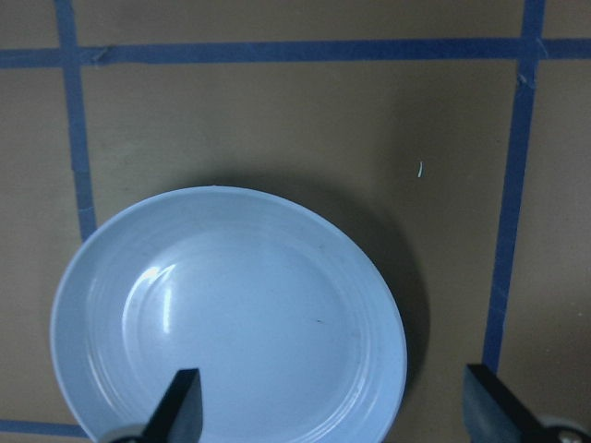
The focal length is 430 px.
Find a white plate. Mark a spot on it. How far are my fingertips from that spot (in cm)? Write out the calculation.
Where the fingertips would meet: at (328, 376), depth ~ 16.0 cm
White plate: at (228, 281), depth ~ 25.0 cm
Ahead = object depth - fingertip depth = 25.0 - 16.0 = 9.0 cm
Right of the fingertips ~ -5.2 cm
Down from the fingertips ~ -2.2 cm
Distance = sqrt(ahead**2 + right**2 + down**2) = sqrt(9.0**2 + (-5.2)**2 + (-2.2)**2) = 10.6 cm
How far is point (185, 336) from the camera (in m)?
0.26
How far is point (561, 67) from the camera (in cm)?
21.2
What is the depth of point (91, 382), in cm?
26.3
